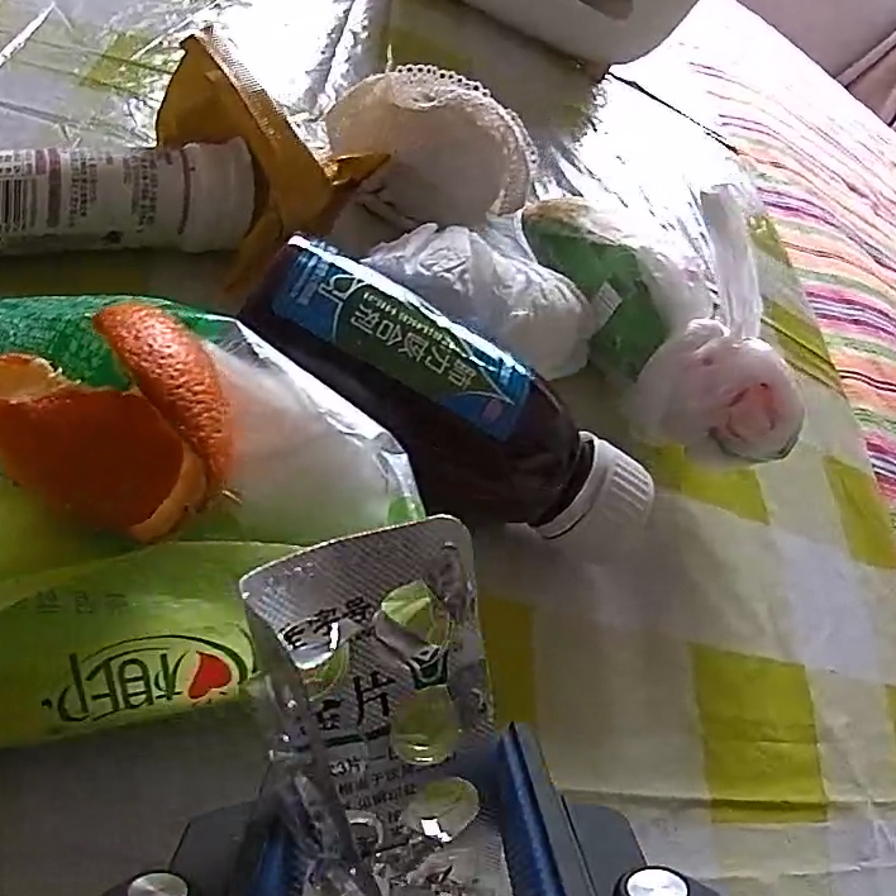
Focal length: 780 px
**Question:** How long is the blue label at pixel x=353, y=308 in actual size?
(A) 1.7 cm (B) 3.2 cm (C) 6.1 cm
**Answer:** C

